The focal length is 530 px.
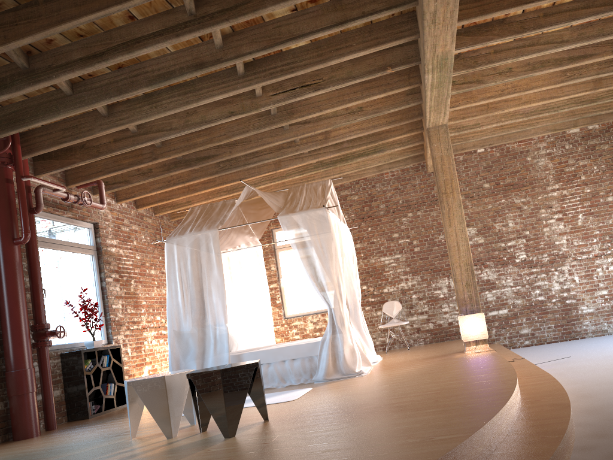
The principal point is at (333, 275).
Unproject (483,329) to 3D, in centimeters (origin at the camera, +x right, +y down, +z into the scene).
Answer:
(191, 68, 667)

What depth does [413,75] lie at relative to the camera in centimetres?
643

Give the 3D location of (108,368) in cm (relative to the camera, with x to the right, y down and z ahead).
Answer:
(-296, 122, 696)

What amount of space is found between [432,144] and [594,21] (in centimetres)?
232

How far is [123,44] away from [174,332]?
11.6 feet

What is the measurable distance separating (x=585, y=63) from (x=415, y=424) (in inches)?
223

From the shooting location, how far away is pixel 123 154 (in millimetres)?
7092

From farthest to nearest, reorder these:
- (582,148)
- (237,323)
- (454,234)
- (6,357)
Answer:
(582,148)
(237,323)
(454,234)
(6,357)

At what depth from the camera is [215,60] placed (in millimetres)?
5005

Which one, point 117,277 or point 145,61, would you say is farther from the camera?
point 117,277

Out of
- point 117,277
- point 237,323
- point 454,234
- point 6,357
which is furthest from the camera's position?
point 237,323

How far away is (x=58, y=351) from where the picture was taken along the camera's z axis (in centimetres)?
653

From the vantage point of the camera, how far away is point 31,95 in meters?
5.32

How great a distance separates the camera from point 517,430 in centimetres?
331

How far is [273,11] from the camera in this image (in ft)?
15.8

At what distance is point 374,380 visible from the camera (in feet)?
18.6

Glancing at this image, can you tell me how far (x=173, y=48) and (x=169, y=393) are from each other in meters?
3.23

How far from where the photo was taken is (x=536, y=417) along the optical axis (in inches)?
140

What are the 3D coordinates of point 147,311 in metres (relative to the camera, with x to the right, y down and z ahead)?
(-3.06, 0.59, 8.74)

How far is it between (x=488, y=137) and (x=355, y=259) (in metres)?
3.28

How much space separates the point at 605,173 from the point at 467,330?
476 centimetres

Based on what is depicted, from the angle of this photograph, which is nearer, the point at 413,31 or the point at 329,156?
the point at 413,31

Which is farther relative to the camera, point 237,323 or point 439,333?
point 439,333
